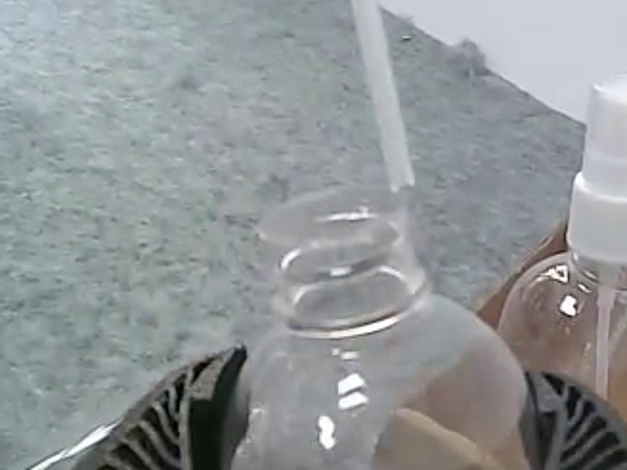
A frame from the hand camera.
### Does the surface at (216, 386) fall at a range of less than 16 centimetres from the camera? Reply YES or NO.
YES.

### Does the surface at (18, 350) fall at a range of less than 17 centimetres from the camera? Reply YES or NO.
NO.

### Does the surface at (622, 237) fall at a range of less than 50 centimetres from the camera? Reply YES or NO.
YES.

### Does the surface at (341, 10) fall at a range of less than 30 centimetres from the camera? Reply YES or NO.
NO.

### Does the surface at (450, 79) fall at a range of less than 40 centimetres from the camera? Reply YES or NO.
NO.

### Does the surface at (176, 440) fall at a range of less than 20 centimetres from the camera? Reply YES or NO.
YES.

